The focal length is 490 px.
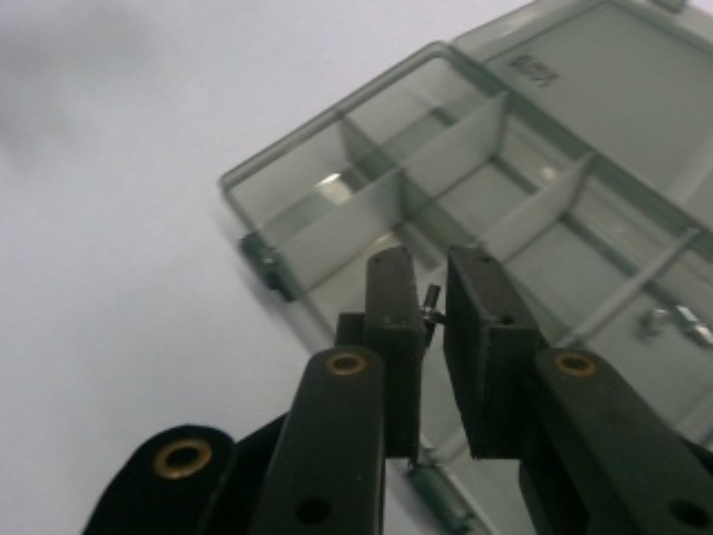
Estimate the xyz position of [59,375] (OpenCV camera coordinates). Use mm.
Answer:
(-139, 51, 232)

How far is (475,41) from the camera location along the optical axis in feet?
0.916

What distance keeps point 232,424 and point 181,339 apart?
0.161 feet

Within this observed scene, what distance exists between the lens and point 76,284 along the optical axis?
254 mm

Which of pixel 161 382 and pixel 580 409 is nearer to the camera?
pixel 580 409

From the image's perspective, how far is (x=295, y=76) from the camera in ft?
0.974

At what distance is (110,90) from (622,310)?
1.063ft

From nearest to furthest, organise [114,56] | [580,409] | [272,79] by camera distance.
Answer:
[580,409] → [272,79] → [114,56]

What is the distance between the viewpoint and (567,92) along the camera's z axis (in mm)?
251

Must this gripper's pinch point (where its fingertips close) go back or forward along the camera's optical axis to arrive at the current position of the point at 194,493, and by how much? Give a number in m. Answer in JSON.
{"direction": "back", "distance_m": 0.058}

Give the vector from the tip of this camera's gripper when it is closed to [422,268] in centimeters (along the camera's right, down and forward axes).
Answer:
(1.6, -0.8, 11.2)

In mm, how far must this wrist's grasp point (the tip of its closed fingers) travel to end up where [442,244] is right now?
111

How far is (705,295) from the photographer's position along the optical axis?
0.195 m

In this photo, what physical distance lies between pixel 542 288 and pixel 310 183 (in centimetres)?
12.5

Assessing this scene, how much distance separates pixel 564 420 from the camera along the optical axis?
6.0cm

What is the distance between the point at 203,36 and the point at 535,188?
0.242 meters

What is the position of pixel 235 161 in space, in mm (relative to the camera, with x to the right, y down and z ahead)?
(-68, -59, 274)

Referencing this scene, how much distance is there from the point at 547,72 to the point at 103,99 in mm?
271

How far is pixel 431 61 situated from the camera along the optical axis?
9.38 inches

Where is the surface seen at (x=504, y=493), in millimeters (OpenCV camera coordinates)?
(56, 85, 177)

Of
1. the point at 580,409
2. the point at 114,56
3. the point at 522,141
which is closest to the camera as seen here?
the point at 580,409

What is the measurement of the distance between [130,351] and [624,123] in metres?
0.267

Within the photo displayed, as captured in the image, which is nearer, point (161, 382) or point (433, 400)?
point (433, 400)

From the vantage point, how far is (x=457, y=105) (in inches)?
10.35

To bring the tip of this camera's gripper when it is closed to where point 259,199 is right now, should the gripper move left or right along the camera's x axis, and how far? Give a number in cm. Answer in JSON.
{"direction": "left", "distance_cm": 6.1}

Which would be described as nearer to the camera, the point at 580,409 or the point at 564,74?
the point at 580,409

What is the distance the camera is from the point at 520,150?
24.3cm
